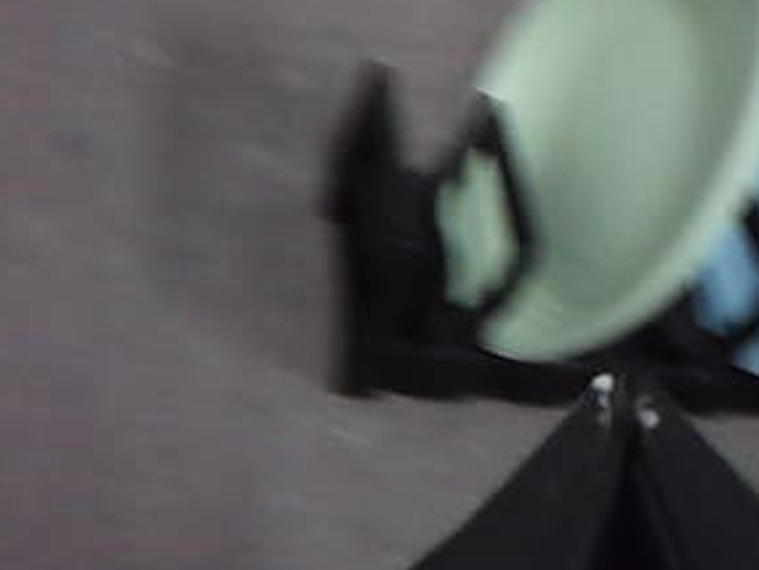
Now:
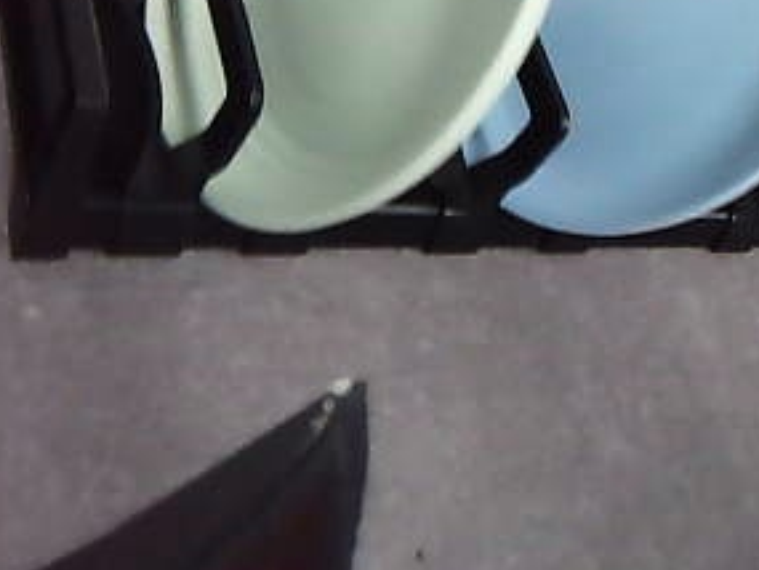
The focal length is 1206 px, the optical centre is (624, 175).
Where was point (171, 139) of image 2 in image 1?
[453, 300]
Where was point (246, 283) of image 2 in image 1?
[517, 426]
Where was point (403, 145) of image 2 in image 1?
[636, 274]
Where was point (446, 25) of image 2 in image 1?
[676, 179]
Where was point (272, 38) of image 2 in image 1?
[540, 224]
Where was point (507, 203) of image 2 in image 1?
[745, 367]
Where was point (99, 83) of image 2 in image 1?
[406, 231]
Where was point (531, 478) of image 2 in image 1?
out of view
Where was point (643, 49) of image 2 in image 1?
out of view
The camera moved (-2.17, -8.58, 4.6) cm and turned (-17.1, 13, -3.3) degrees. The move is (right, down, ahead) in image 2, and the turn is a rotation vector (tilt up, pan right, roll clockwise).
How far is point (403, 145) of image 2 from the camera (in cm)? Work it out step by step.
Same point in image 1: (636, 274)
Lens distortion: small
With the camera's turn undone = (636, 274) rotated by (17.1, -13, 3.3) degrees = (358, -101)
Parallax in y = -101 - 145 = -246 px
Pixels from centre = -101 - 175 = -276 px
Depth = (focal length · move down - pixels from centre · move ahead) / parallax = (1206 · (-8.58) - (-276) · 4.6) / (-246) = (-10347.48 - (-1269.6)) / (-246) = -9077.88 / (-246) = 36.9 cm
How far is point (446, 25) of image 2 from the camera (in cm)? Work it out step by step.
Same point in image 1: (676, 179)
Lens distortion: small
With the camera's turn undone = (676, 179) rotated by (17.1, -13, 3.3) degrees = (404, -201)
Parallax in y = -201 - 25 = -226 px
Pixels from centre = -201 - 175 = -376 px
Depth = (focal length · move down - pixels from centre · move ahead) / parallax = (1206 · (-8.58) - (-376) · 4.6) / (-226) = (-10347.48 - (-1729.6)) / (-226) = -8617.88 / (-226) = 38.1 cm
